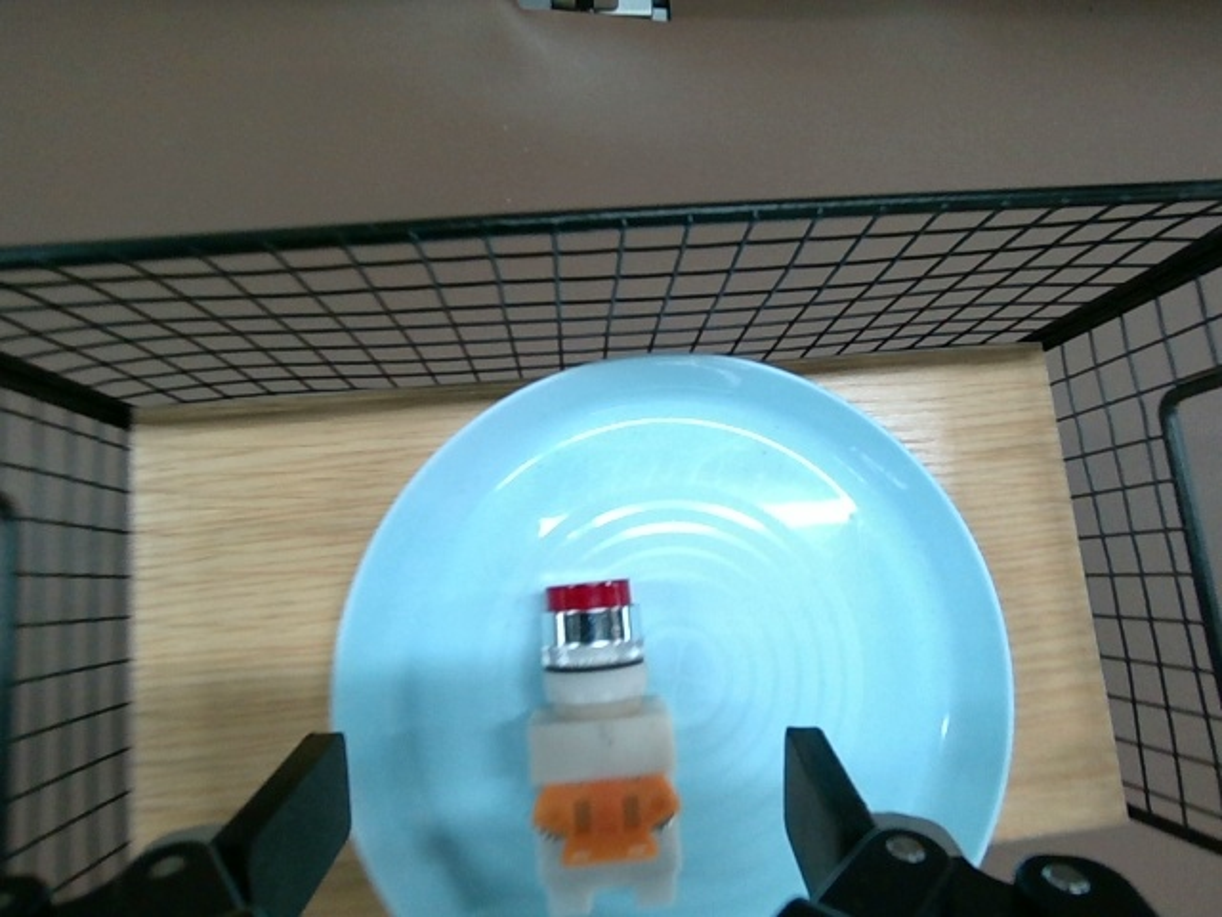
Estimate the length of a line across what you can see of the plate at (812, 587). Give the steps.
Real size ~ 19.7 cm
Edges: (338, 636), (1005, 636)
Size in the image = 1005 - 338 = 667 px
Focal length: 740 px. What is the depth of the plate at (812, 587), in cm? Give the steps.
Depth = focal length * real size / size in the image = 740 * 19.7 / 667 = 21.9 cm
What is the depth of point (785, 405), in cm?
23.1
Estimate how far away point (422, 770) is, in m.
0.215
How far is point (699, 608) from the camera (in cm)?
23.9
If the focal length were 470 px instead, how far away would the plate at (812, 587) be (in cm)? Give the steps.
Depth = focal length * real size / size in the image = 470 * 19.7 / 667 = 13.9 cm
